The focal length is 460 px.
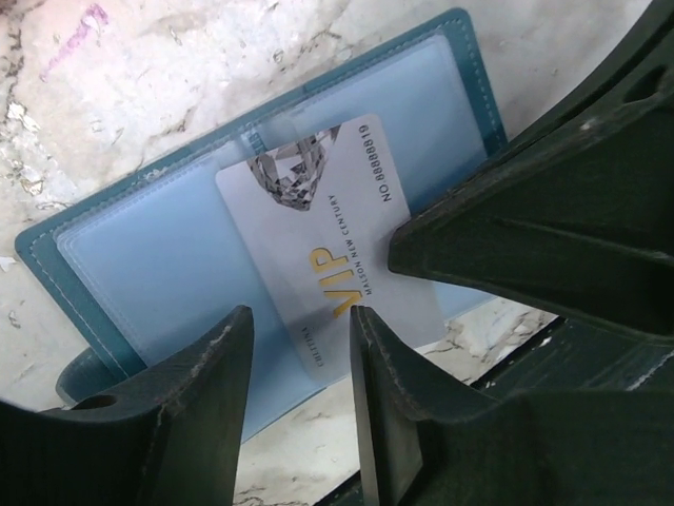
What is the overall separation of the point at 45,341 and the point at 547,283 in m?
0.16

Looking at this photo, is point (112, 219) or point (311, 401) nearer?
point (112, 219)

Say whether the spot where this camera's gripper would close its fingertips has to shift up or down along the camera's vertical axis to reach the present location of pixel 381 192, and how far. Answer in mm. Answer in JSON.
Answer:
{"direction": "up", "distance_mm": 40}

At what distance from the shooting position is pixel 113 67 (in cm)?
13.3

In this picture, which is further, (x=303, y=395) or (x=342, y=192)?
(x=303, y=395)

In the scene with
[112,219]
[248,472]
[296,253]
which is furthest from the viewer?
[248,472]

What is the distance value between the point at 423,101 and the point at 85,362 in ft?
0.46

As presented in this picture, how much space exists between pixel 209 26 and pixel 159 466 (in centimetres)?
12.8

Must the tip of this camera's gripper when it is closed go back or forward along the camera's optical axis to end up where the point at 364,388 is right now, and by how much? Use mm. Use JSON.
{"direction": "back", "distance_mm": 47}

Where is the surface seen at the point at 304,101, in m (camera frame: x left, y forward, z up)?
(0.010, 0.147, 0.049)

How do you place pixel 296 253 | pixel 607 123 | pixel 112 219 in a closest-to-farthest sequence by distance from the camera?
pixel 607 123
pixel 112 219
pixel 296 253

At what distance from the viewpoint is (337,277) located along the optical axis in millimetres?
160

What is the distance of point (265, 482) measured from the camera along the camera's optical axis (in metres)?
0.18

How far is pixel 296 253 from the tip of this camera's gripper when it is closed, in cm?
2.1

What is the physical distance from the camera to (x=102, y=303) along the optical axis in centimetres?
13.4

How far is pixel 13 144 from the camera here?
12.8 cm

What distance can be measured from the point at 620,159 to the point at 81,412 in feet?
0.42

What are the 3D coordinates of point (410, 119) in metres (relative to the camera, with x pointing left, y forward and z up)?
(-0.024, 0.153, 0.044)

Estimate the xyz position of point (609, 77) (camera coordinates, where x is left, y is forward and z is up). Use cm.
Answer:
(-7.0, 11.8, 4.5)

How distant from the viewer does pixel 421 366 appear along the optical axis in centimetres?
9.4

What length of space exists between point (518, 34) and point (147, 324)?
6.81 inches

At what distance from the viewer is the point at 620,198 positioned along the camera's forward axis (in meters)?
0.12

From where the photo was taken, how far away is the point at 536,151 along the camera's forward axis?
12.0 cm

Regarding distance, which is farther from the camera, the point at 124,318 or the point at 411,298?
the point at 411,298

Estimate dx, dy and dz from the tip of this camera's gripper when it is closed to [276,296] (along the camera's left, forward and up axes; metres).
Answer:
(0.010, 0.008, 0.006)

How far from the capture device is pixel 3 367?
13.9cm

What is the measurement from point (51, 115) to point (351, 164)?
3.53 inches
